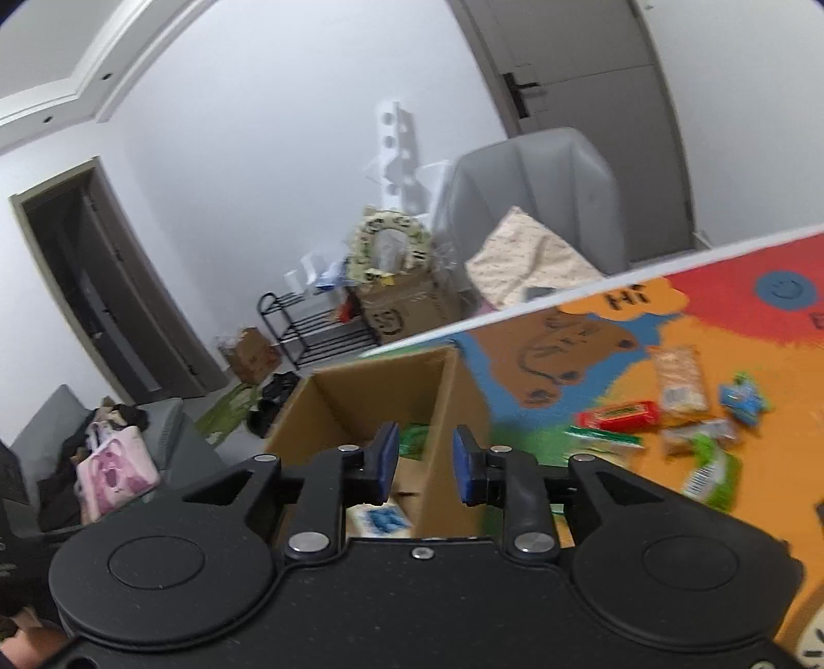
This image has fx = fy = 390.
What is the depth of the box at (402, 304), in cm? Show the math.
True size ≈ 41.3 cm
Opposite edges: (365, 316), (447, 291)
Size in pixels = √((447 - 365)² + (316 - 291)²) = 86 px
Distance from the camera = focal length · true size / size in pixels = 390 · 41.3 / 86 = 187.3 cm
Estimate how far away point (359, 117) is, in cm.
160.9
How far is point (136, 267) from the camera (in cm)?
207.1
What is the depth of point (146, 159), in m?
1.82
